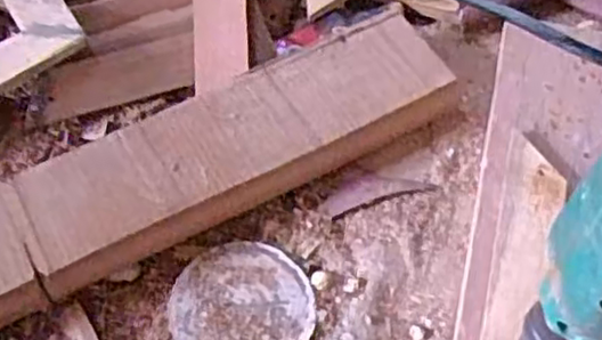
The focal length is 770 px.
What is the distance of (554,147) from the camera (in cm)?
48.4

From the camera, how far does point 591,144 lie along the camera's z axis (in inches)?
19.03

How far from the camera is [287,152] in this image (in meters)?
0.466

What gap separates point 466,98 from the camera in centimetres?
52.5

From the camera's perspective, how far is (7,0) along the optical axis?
520 millimetres

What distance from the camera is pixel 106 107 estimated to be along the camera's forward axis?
50.7 cm

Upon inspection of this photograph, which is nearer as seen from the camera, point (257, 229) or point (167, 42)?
point (257, 229)

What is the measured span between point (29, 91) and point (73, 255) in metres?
0.135

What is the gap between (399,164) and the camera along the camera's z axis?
49.6 cm

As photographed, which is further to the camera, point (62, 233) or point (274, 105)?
point (274, 105)

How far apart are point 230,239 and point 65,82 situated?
15.3 cm

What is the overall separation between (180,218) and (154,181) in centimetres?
2.8

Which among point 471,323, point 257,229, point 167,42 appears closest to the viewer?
point 471,323

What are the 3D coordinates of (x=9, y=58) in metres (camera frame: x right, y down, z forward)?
(-0.188, -0.072, 0.488)

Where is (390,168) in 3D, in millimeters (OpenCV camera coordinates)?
(57, -1, 494)

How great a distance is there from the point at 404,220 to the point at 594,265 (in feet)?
0.624

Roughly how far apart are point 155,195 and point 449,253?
0.589 feet

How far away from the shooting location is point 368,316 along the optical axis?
1.466 feet

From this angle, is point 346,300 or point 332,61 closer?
point 346,300

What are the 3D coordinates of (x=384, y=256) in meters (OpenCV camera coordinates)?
(0.050, 0.052, 0.464)

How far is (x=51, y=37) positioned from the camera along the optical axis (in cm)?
49.7

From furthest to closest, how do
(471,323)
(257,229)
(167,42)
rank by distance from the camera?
1. (167,42)
2. (257,229)
3. (471,323)

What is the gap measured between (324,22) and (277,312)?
211 mm
